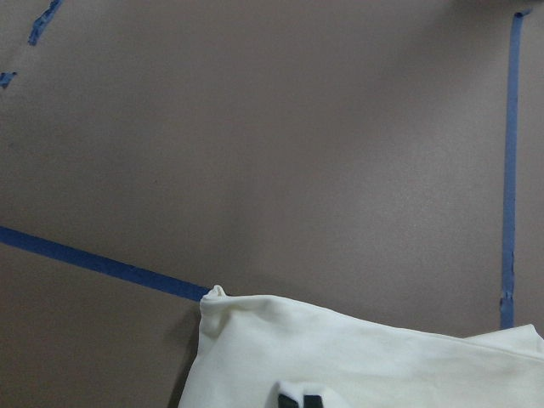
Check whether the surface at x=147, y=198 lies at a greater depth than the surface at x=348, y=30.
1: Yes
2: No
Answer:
2
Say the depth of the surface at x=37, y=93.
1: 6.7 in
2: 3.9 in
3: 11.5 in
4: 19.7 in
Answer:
3
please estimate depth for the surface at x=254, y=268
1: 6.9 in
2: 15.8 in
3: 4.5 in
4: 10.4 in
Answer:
4
